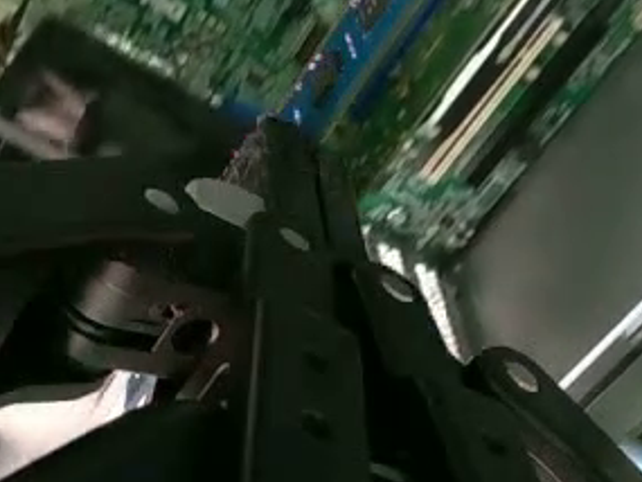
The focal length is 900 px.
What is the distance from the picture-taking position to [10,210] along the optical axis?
0.098m

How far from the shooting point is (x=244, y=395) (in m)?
0.088

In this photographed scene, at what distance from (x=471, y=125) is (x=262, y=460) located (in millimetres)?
326

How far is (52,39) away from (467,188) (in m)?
0.201

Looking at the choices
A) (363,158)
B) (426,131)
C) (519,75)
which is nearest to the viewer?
(426,131)

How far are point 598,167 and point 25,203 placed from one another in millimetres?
294

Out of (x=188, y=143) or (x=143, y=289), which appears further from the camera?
(x=188, y=143)

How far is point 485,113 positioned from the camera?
0.386 meters

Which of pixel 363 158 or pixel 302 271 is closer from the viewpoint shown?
pixel 302 271

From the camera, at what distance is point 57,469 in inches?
2.95

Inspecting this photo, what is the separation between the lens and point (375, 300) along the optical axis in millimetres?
125

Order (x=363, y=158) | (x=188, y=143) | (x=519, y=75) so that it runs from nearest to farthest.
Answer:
(x=188, y=143) → (x=363, y=158) → (x=519, y=75)

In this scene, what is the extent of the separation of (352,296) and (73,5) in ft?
0.936

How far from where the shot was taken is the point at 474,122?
15.28 inches

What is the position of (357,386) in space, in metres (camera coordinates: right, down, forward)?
(0.004, 0.015, 0.096)

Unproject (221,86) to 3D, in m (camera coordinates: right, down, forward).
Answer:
(-0.044, -0.068, 0.389)

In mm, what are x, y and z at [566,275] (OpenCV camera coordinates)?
(87, 13, 331)

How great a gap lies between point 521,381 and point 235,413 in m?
0.052

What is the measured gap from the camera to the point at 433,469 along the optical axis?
9.4 centimetres

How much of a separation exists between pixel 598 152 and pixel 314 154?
0.233 m

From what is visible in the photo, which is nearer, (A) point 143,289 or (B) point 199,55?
(A) point 143,289

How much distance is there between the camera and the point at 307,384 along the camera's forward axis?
92 mm

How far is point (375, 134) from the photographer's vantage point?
1.170 feet
